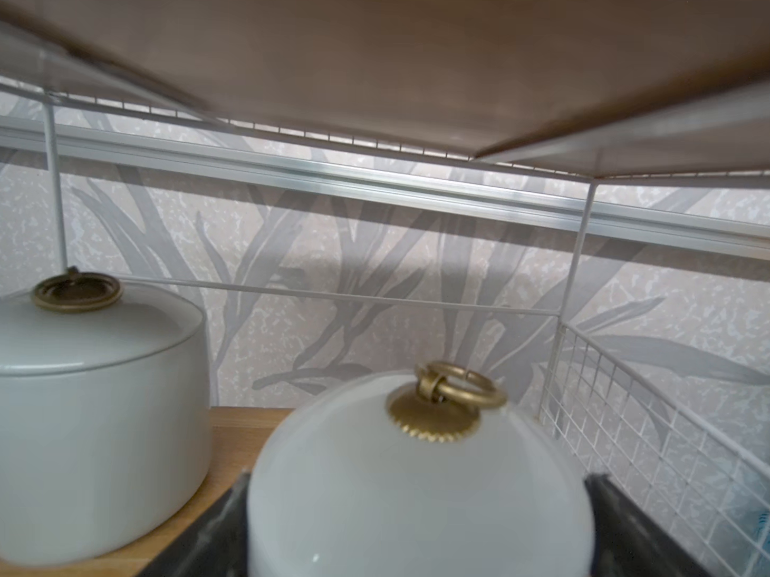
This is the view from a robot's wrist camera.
The remaining forward travel before the fingers are even with the off-white ceramic canister at pixel [74, 368] is 27 mm.
In the left-right direction, the off-white ceramic canister at pixel [74, 368] is displaced from the claw by 110 mm to the left.
Per the wrist feed, pointing the jaws at the off-white ceramic canister at pixel [74, 368] needs a move up.
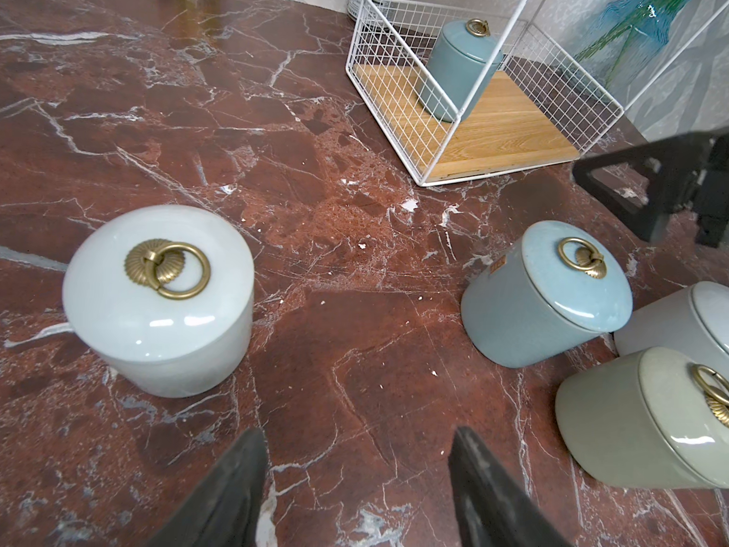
The remaining forward travel before the fingers are even with the off-white tea canister at pixel [158, 274] is 51 mm.
In the left-right direction, the blue-grey canister at pixel [551, 296] is displaced from the claw by 120 mm to the right.
Per the wrist feed, pointing the jaws at the off-white tea canister at pixel [158, 274] needs a move up.
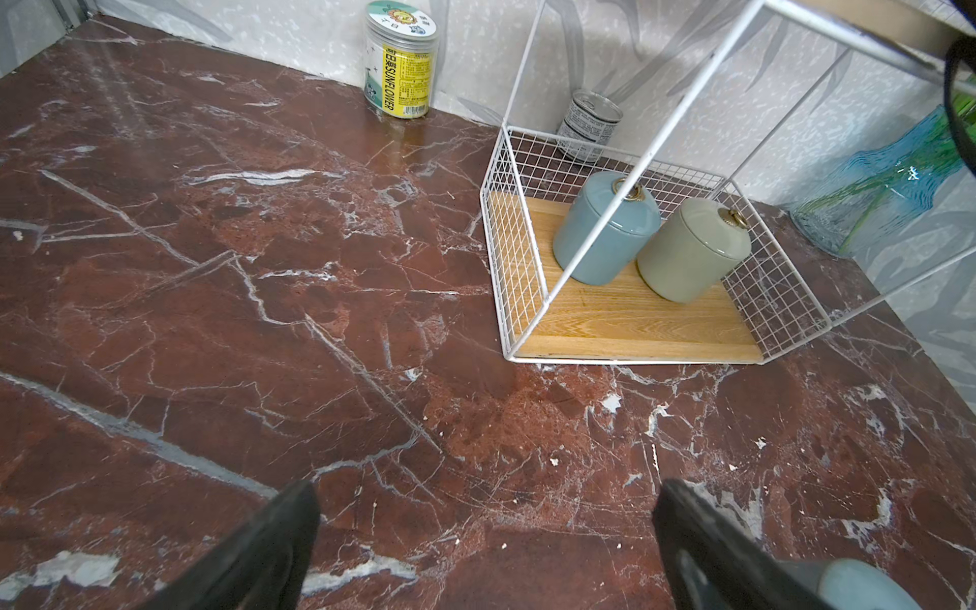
The remaining forward travel before the fingers are even with the beige canister at pixel [696, 248] is 238 mm.
In the left-right direction, the beige canister at pixel [696, 248] is displaced from the claw by 193 mm to the right.
Per the wrist feed, pointing the jaws at the blue-grey tea canister at pixel [635, 221] needs a move up.
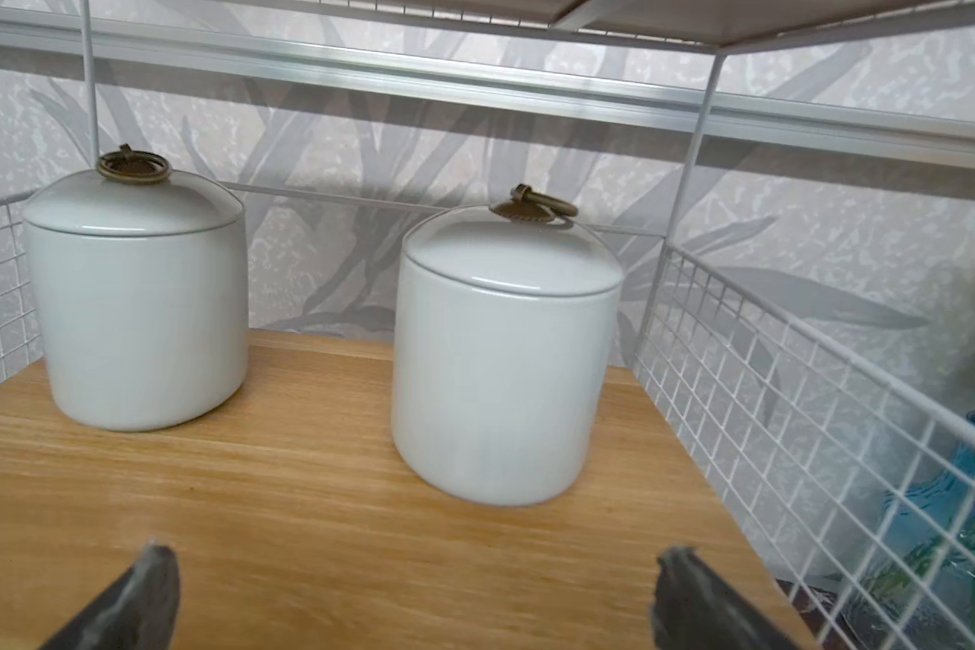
The remaining forward travel before the fingers are even with the off-white ceramic canister at pixel [135, 233] is 92 mm.
In the left-right direction, the off-white ceramic canister at pixel [135, 233] is displaced from the claw by 93 mm to the left.
Per the wrist feed, pointing the jaws at the off-white ceramic canister at pixel [135, 233] needs a move up.
